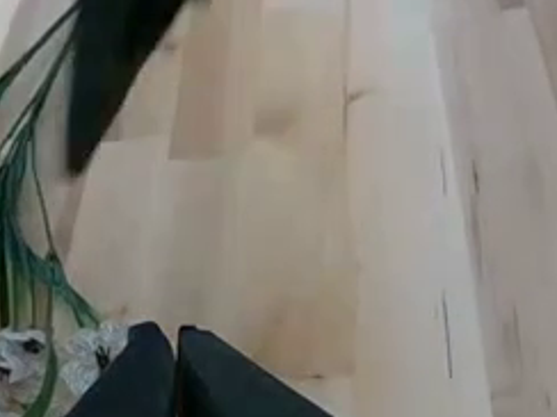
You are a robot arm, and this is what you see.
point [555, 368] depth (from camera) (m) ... 0.282
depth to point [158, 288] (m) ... 0.327
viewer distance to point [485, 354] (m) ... 0.288
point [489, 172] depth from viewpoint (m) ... 0.342
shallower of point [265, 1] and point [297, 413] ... point [297, 413]
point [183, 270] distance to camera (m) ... 0.332
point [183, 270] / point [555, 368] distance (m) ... 0.148
